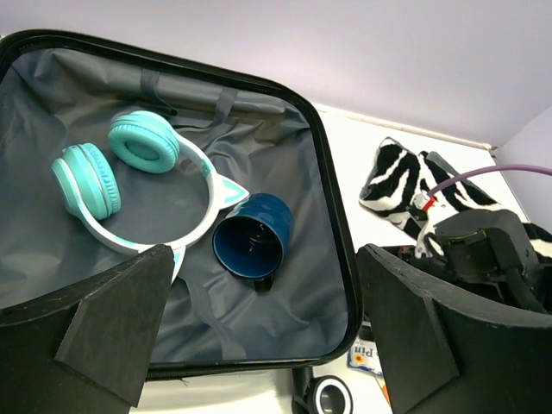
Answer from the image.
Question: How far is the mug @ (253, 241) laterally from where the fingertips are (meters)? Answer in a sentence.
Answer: Compared with the fingertips, the mug @ (253, 241) sits off to the side by 0.029 meters to the left.

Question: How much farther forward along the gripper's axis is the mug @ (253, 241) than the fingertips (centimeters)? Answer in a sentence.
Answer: Along where the gripper points, the separation between its tips and the mug @ (253, 241) is 18.6 centimeters.

